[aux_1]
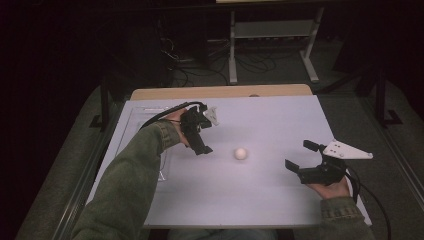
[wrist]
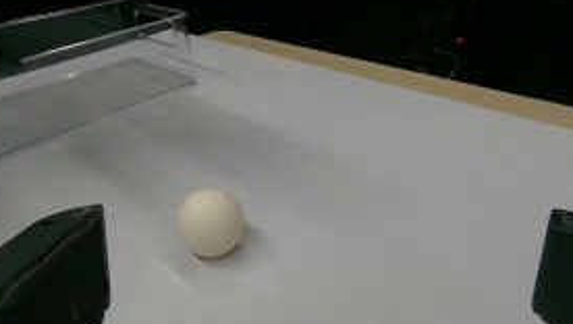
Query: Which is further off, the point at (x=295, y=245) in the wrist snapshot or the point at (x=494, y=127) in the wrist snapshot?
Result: the point at (x=494, y=127) in the wrist snapshot
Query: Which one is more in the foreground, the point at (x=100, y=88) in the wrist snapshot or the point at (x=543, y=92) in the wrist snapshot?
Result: the point at (x=100, y=88) in the wrist snapshot
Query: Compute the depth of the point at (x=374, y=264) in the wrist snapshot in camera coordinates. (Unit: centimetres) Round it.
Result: 26 centimeters
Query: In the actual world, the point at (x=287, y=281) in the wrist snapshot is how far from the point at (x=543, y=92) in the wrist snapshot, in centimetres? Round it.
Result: 139 centimeters
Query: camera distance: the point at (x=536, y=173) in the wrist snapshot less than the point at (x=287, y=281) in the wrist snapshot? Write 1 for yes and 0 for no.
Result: 0
